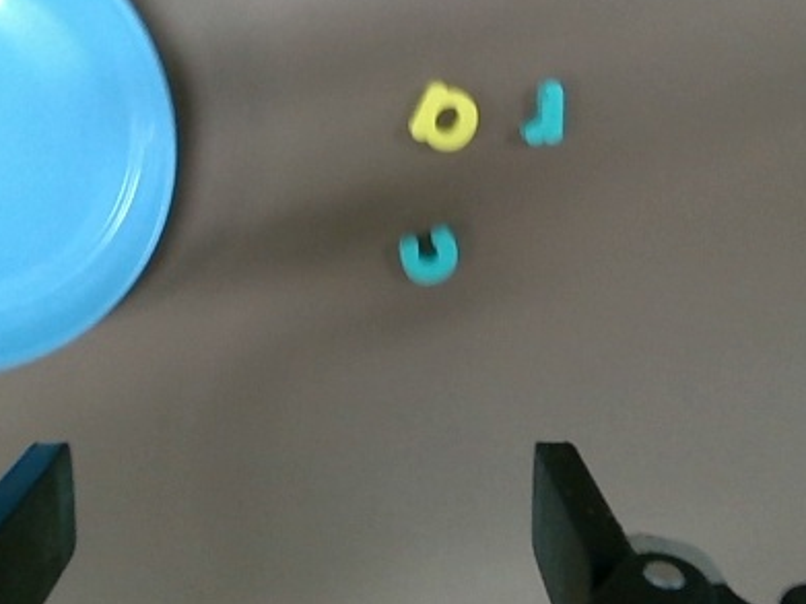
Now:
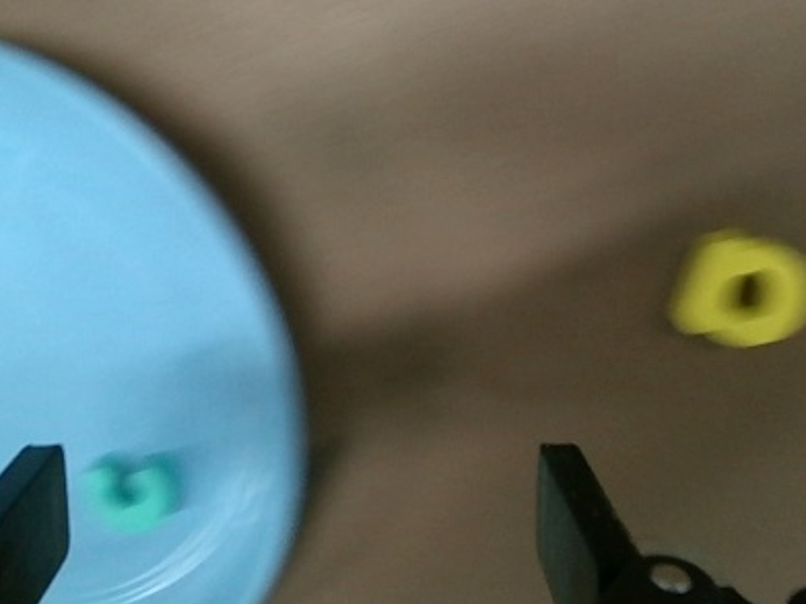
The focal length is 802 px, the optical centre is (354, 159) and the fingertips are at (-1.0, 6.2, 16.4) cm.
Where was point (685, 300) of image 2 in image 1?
[417, 120]
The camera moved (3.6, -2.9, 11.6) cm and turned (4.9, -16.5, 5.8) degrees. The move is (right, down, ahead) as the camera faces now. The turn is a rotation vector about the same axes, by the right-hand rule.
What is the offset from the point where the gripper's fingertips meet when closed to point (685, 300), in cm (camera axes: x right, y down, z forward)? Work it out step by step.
Match in image 1: (417, 120)
Lens distortion: small
Without the rotation = (417, 120) rotated by (-4.9, 16.5, -5.8) degrees = (660, 170)
Disparity in y = 170 - 300 = -130 px
Pixels from centre = 170 - 159 = 11 px
Depth = (focal length × move down - pixels from centre × move ahead) / disparity = (802 × (-2.9) - 11 × 11.6) / (-130) = (-2325.8 - 127.6) / (-130) = -2453.4 / (-130) = 18.9 cm
Right of the camera = (x - centre x) × depth / focal length = (685 - 354) × 18.9 / 802 = 7.8 cm
Down from the camera = (y - centre y) × depth / focal length = (300 - 159) × 18.9 / 802 = 3.3 cm
Offset = (right, down, depth) - fingertips = (7.8, 3.3, 18.9) - (-1.0, 6.2, 16.4) = (8.8, -2.9, 2.5) cm
Between the fingers? no
